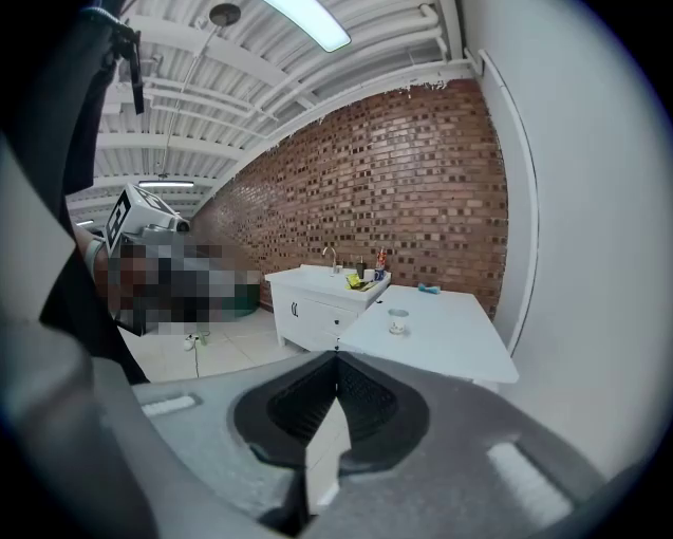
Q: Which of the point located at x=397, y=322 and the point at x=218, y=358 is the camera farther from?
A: the point at x=218, y=358
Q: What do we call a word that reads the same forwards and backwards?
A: A word that reads the same both ways is called a palindrome.
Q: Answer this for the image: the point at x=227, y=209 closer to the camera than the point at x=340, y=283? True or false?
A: false
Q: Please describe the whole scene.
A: This is a fisheye view of a room with a brick wall, a plain pale wall and a white corrugated ceiling with pipes and lights. A white sink cabinet and a white table holding a small clear cup stand by the brick wall. Parts of a grey gripper fill the foreground, and an area on the left is pixelated.
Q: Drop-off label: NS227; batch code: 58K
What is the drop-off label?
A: NS227
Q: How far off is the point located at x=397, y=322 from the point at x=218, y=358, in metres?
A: 1.74 metres
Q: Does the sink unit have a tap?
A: Yes, a curved tap stands at the back of the sink.
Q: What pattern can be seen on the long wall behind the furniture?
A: It has rows of reddish-brown bricks with scattered darker patches.
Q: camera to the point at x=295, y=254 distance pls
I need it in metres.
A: 1.87 metres
